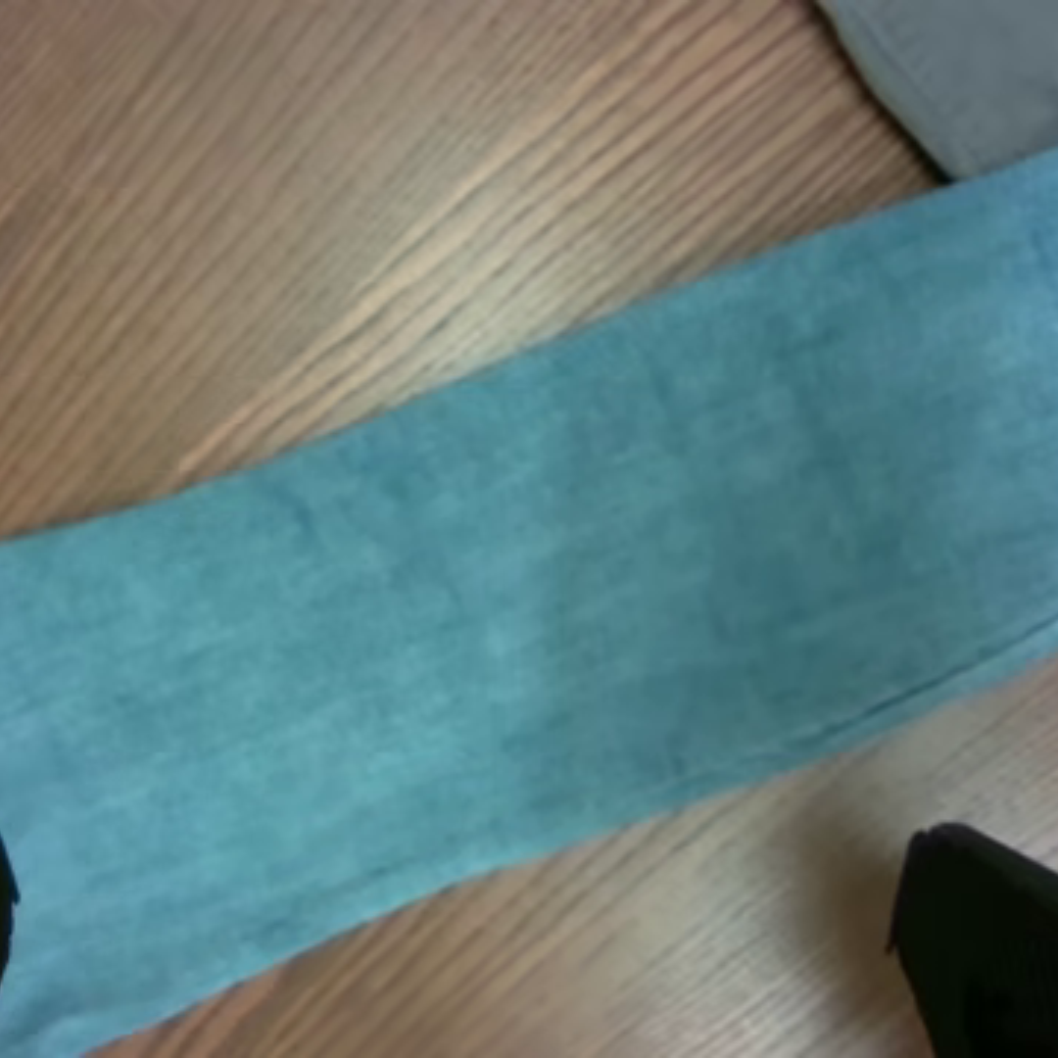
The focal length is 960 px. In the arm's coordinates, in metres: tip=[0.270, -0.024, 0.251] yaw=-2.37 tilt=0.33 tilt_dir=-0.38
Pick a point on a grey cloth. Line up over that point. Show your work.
Grey cloth: pixel (1006, 74)
Spot straight below the gripper: (555, 531)
Error right in the picture ≈ 0.137 m
Error up in the picture ≈ 0.149 m
Picture right, in the arm's axes = (cos(yaw), sin(yaw)) = (cos(-2.37), sin(-2.37)) = (-0.717, -0.697)
Picture up, in the arm's axes = (-sin(yaw), cos(yaw)) = (0.697, -0.717)
Move = error right · picture right + error up · picture up = 0.137 · (-0.717, -0.697) + 0.149 · (0.697, -0.717) = (0.006, -0.202) m
Target = tip + move = (0.270, -0.024) + (0.006, -0.202) = (0.276, -0.226) m
Distance to move = √(0.006² + (-0.202)²) = 0.202 m
Lined up to begin with (within 0.02 m)? 0.202 ≥ 0.02, so no
